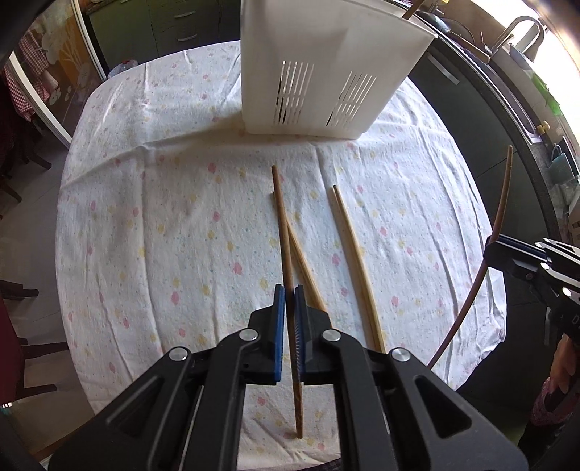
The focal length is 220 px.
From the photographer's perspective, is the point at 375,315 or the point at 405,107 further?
the point at 405,107

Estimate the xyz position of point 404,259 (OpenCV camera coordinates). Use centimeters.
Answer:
(11.9, 2.2, 20.7)

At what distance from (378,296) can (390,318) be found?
0.088ft

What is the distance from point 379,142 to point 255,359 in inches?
10.01

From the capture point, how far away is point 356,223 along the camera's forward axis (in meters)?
0.208

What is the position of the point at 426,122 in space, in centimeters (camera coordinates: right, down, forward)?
(22.3, -18.7, 27.5)

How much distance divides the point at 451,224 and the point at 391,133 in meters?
0.140

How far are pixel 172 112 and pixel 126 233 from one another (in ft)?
0.501

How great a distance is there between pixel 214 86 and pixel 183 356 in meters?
0.296

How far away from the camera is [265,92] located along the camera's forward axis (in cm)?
15.8

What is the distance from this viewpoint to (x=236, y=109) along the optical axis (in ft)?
0.727

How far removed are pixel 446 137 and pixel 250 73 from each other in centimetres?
32.1

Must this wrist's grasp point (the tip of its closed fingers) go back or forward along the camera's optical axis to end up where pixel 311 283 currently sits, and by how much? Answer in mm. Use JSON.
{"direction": "forward", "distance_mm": 53}

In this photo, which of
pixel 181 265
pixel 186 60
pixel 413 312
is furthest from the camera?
pixel 186 60

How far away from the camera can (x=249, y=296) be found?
17.7 centimetres

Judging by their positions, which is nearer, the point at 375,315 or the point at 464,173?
the point at 375,315

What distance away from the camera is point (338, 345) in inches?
2.90

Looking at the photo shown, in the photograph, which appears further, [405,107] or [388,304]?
[405,107]

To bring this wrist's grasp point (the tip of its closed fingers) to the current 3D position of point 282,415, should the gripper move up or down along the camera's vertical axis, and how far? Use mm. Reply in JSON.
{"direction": "down", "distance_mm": 125}

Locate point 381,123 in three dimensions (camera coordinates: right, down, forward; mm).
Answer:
(123, -151, 249)

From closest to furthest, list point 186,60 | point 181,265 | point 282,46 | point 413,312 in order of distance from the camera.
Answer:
point 282,46 < point 181,265 < point 413,312 < point 186,60

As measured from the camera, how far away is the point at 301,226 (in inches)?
7.83

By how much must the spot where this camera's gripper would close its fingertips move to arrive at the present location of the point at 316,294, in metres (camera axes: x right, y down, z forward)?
(0.024, 0.013, 0.051)

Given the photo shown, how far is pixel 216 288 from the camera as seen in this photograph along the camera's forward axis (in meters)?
0.175

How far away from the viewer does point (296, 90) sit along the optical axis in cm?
15.7

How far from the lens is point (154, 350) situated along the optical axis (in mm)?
151

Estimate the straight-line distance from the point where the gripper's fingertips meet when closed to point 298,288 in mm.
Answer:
17
